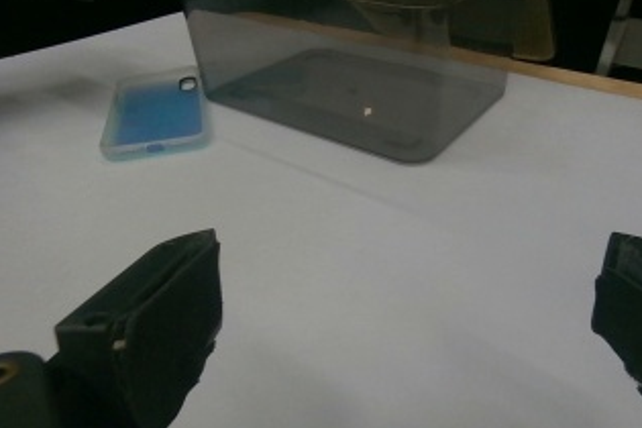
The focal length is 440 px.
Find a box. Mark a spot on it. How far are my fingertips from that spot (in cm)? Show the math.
Where the fingertips would meet: pixel (397, 255), depth ≈ 11.2 cm
Box: pixel (329, 60), depth ≈ 28.4 cm
Ahead = object depth - fingertip depth = 28.4 - 11.2 = 17.2 cm
Right of the fingertips ≈ -3.0 cm
Down from the fingertips ≈ -11.5 cm
Total distance = √(ahead² + right² + down²) = √(17.2² + (-3.0)² + (-11.5)²) = 20.9 cm
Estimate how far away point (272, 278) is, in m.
0.219
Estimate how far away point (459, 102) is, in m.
0.302
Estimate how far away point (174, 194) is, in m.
0.276
